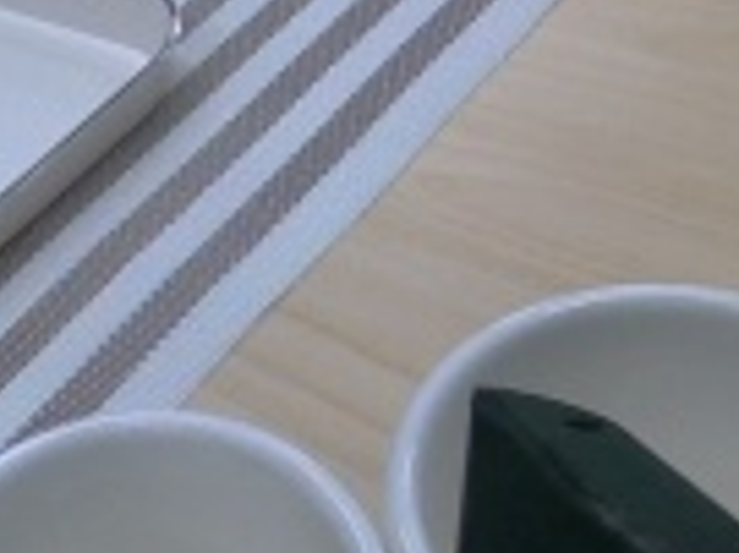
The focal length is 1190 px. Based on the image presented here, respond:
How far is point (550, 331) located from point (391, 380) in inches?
3.45

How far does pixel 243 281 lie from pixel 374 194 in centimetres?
3.9

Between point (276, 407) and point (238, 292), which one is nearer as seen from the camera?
point (276, 407)

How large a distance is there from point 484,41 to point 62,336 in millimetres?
135

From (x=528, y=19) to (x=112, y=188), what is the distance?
0.116 meters

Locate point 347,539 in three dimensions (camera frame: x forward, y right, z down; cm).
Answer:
(13.7, -0.3, 3.0)

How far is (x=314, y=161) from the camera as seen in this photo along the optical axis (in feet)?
0.965

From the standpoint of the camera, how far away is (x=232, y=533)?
159mm

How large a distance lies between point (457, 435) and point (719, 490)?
38 mm

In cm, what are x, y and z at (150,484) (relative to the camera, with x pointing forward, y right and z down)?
(15.5, -2.9, 2.7)

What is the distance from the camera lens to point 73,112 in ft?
1.036

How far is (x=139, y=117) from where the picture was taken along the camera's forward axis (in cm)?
30.6

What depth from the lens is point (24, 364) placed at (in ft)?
0.826

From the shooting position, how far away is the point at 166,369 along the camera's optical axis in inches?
9.79

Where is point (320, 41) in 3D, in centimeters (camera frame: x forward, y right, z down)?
(33.0, -1.5, -6.2)

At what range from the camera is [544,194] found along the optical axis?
0.919 ft

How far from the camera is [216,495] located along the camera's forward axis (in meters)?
0.154

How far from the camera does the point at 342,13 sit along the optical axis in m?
0.338

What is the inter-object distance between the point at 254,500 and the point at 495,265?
12.4cm
